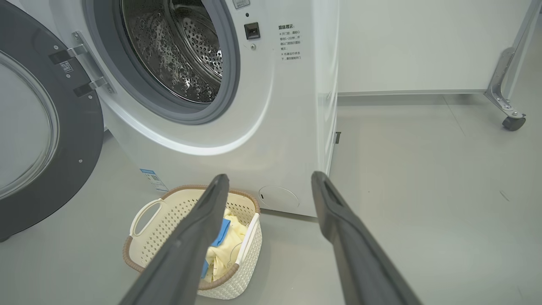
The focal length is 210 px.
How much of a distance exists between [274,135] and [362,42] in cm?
66.2

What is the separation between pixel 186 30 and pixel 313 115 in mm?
579

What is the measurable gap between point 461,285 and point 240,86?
58.6 centimetres

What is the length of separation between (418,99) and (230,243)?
1015mm

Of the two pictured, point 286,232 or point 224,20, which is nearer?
point 224,20

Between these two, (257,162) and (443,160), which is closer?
(257,162)

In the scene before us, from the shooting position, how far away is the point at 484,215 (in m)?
0.502

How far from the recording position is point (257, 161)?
477 mm

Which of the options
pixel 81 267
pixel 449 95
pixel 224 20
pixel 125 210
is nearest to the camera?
pixel 224 20

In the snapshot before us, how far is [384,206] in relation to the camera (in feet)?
1.884

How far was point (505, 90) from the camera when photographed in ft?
2.577

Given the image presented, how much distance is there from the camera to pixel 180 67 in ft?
2.011

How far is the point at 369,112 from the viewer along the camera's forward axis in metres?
0.946

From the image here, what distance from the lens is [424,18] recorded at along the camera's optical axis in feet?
2.352

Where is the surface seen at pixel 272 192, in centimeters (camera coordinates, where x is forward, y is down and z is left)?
(53.8, 10.3, -0.5)

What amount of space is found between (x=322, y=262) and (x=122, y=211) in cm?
70.7

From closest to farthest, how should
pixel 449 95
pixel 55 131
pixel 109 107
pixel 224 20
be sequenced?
pixel 224 20
pixel 55 131
pixel 109 107
pixel 449 95

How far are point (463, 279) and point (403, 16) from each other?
0.811m

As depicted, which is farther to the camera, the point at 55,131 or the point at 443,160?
the point at 443,160

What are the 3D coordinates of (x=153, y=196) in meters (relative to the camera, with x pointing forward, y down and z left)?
(0.776, 0.161, 0.432)

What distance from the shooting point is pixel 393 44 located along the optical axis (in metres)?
0.791

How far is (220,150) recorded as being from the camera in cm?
50.0

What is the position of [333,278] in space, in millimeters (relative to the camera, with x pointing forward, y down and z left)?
(456, 273, -137)
